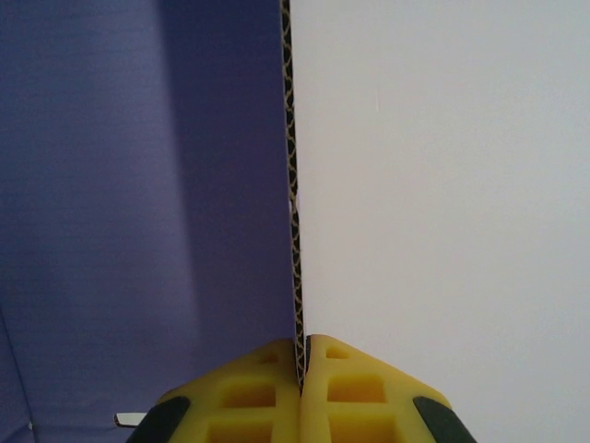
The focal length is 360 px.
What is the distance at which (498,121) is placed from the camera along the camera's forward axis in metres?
0.113

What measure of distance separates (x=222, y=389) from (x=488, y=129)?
4.22 inches

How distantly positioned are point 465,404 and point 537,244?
0.229 feet

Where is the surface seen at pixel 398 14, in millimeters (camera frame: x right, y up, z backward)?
(31, 62, -107)

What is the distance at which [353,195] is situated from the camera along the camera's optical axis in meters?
0.122

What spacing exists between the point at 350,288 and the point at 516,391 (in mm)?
79

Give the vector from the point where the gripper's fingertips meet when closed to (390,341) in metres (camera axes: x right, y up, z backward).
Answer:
(0.034, -0.010, -0.042)

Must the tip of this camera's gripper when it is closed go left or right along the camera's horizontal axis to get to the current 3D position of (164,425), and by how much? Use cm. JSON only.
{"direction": "left", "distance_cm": 2.2}

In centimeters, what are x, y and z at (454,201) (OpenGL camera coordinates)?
(5.3, 0.6, -12.0)

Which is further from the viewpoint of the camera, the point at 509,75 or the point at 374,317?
the point at 374,317

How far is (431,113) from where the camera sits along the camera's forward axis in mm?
114

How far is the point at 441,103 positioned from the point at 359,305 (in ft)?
0.243

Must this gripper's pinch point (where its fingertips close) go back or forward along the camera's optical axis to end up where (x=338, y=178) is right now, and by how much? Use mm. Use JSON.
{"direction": "forward", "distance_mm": 27}

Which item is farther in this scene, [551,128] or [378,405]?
[551,128]

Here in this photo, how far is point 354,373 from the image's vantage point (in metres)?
0.072

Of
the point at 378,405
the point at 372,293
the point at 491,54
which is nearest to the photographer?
the point at 378,405

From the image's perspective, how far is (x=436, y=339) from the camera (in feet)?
0.441

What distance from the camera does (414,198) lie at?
0.121 meters

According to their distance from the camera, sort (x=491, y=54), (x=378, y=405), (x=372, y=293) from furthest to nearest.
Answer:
(x=372, y=293) → (x=491, y=54) → (x=378, y=405)

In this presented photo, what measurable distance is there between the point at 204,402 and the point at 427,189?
0.305 ft

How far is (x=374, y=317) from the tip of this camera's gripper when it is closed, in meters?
0.048

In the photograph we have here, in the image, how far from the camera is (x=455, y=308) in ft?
0.429

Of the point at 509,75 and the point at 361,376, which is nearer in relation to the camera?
the point at 361,376

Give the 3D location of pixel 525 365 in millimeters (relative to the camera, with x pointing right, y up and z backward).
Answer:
(87, -55, -136)

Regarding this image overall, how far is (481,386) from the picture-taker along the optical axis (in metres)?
0.139

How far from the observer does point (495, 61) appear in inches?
4.29

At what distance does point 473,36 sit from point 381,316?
97 mm
